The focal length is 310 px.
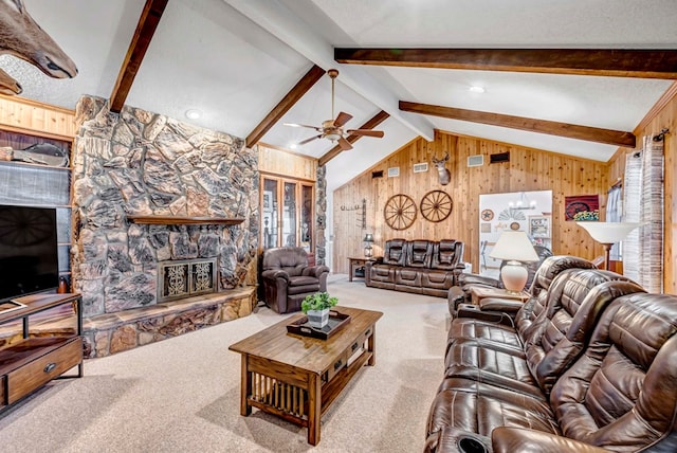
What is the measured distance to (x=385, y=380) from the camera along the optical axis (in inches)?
108

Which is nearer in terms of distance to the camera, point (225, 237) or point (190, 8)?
point (190, 8)

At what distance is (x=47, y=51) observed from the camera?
1357 millimetres

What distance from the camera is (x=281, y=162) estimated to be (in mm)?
6156

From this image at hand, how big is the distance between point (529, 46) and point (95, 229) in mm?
4955

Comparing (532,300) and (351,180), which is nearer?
(532,300)

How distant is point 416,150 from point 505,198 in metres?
2.32

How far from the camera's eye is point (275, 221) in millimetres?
6051

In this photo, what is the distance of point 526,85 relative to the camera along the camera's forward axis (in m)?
3.45

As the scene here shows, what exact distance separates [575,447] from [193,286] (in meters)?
4.64

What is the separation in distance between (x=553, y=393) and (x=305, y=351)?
148 centimetres

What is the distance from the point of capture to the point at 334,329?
8.30 ft

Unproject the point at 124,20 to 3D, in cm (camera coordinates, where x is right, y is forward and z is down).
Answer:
(-199, 285, -191)

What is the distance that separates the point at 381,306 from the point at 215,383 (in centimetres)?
318

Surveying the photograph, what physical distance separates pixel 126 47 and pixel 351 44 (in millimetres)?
2362

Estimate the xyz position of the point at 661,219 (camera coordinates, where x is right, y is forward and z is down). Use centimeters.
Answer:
(297, 282, -6)

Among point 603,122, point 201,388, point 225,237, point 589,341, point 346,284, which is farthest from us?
point 346,284

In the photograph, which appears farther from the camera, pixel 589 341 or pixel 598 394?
pixel 589 341

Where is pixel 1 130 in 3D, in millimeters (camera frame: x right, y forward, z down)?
(-3705, 3367, -1053)

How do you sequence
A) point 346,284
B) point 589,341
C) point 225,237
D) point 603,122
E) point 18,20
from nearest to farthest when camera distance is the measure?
1. point 18,20
2. point 589,341
3. point 603,122
4. point 225,237
5. point 346,284

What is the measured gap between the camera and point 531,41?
2.65 metres

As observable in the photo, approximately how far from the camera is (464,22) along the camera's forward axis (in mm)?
2545

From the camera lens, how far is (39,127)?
3502mm
